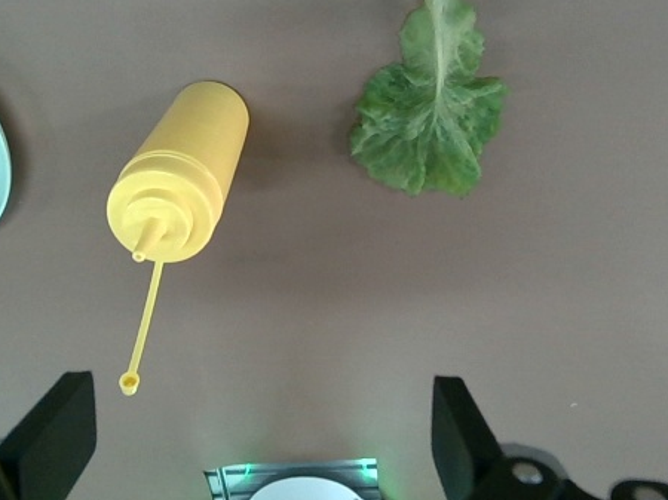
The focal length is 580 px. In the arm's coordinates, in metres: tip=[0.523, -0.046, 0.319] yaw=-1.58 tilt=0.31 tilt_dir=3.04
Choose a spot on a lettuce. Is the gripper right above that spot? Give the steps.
Lettuce: pixel (429, 103)
Going straight down, the gripper lands at: (301, 89)
Offset right in the image ≈ 0.099 m
Offset up in the image ≈ -0.006 m
Image right, in the arm's axes = (cos(yaw), sin(yaw)) = (cos(-1.58), sin(-1.58)) = (-0.009, -1.000)
Image up, in the arm's axes = (-sin(yaw), cos(yaw)) = (1.000, -0.009)
Move = offset right × image right + offset up × image up = 0.099 × (-0.009, -1.000) + (-0.006) × (1.000, -0.009) = (-0.007, -0.099) m
New position = tip + move = (0.523, -0.046) + (-0.007, -0.099) = (0.516, -0.145) m
Length of the move = √((-0.007)² + (-0.099)²) = 0.099 m
Lined up (within 0.02 m)? 0.099 ≥ 0.02, so no
